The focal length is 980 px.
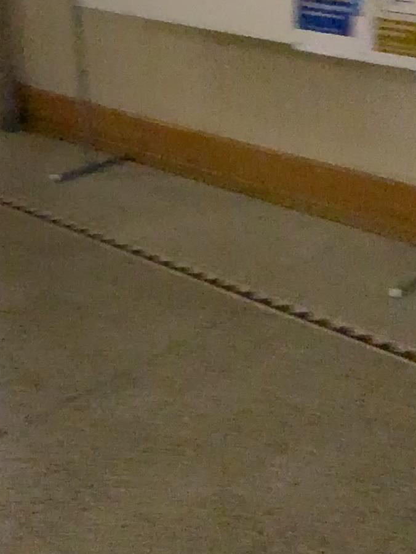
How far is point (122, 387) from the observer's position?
281 cm

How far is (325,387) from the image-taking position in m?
2.78

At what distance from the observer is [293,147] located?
4.07 metres

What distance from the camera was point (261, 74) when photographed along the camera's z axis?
13.4 feet

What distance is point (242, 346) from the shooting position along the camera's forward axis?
3014 millimetres

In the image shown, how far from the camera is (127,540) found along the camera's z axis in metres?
2.21

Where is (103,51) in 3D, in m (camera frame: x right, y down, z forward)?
(-0.50, -1.08, 4.73)

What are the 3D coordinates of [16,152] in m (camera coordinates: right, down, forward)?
(-0.94, -0.61, 4.89)

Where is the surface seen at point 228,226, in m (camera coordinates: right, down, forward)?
(0.08, -0.20, 3.94)

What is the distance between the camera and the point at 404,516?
225 centimetres

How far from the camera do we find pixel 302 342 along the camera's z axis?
3030 mm

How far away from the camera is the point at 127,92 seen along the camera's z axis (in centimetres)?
470
